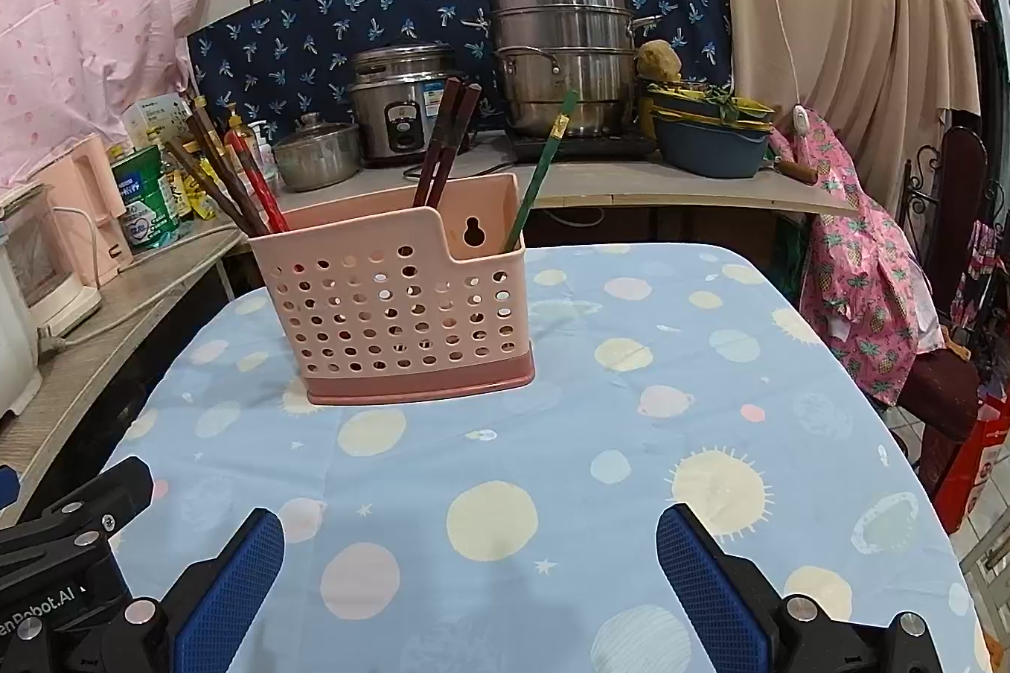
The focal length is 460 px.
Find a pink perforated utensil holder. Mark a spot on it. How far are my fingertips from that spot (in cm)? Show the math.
Where the fingertips would meet: pixel (474, 512), depth ≈ 12.9 cm
Pink perforated utensil holder: pixel (399, 302), depth ≈ 30.2 cm
Forward = object depth - fingertip depth = 30.2 - 12.9 = 17.3 cm
Right of the fingertips ≈ -4.8 cm
Down from the fingertips ≈ -9.1 cm
Total distance = √(forward² + right² + down²) = √(17.3² + (-4.8)² + (-9.1)²) = 20.1 cm
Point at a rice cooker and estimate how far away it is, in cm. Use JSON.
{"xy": [394, 91], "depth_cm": 76.4}
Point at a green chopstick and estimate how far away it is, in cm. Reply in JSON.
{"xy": [572, 97], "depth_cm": 27.1}
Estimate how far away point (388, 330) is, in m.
0.32
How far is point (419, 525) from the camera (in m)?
0.26
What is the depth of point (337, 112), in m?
1.05
